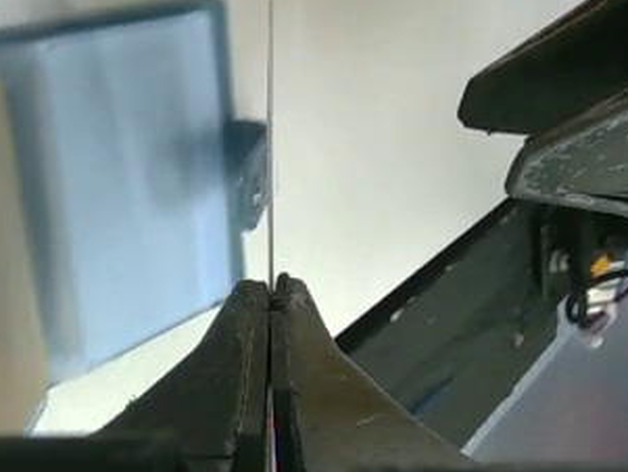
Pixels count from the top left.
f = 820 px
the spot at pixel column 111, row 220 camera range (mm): 233
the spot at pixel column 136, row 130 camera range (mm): 230
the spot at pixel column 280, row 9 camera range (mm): 274
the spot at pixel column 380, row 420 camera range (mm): 86
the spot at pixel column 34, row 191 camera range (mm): 213
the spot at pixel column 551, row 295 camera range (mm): 502
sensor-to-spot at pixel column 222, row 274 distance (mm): 273
